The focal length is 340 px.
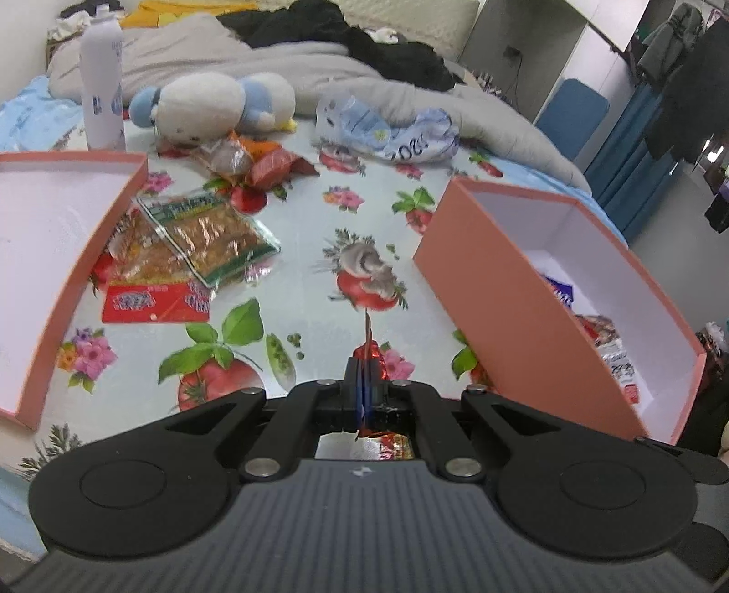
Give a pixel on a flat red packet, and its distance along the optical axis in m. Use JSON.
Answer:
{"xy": [155, 301], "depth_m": 0.261}

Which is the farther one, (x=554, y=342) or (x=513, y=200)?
(x=513, y=200)

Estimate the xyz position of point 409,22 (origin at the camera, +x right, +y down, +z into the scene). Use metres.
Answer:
(0.254, -1.473, 1.471)

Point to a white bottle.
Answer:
(103, 75)

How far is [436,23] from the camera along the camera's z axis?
149.2cm

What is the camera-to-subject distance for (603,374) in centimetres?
20.3

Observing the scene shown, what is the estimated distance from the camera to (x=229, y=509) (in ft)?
0.149

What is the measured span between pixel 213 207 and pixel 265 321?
15.5cm

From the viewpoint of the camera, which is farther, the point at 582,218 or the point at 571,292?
the point at 582,218

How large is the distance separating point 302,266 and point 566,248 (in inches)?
17.54

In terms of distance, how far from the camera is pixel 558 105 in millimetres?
1494

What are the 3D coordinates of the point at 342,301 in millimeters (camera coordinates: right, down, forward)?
(-21, 15, 333)

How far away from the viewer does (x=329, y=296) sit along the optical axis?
0.333 meters

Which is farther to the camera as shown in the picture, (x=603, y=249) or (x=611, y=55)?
(x=611, y=55)

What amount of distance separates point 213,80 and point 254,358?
14.95 inches

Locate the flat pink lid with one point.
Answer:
(41, 256)

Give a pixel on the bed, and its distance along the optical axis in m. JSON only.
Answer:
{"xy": [310, 215], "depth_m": 0.408}

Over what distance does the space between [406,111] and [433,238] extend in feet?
1.374

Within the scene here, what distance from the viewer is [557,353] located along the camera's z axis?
24.4 centimetres

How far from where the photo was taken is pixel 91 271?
0.251 metres

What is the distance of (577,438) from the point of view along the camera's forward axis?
61 millimetres
